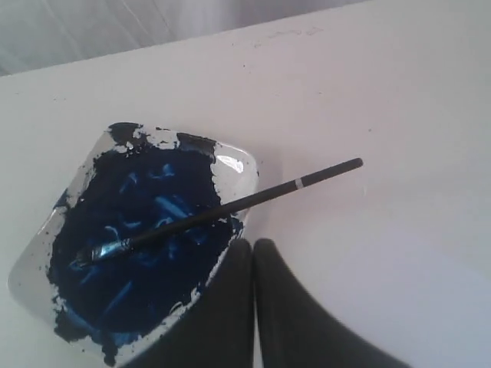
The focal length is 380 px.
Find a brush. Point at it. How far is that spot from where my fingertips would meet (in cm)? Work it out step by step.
Where the fingertips would meet: at (249, 273), depth ≈ 12.0 cm
Brush: at (231, 208), depth ≈ 36.1 cm
Forward = object depth - fingertip depth = 36.1 - 12.0 = 24.1 cm
Right of the fingertips ≈ -1.4 cm
Down from the fingertips ≈ 0.6 cm
Distance = sqrt(forward^2 + right^2 + down^2) = sqrt(24.1^2 + (-1.4)^2 + 0.6^2) = 24.1 cm
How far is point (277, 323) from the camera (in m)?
0.072
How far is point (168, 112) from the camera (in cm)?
49.6
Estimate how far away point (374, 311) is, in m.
0.301
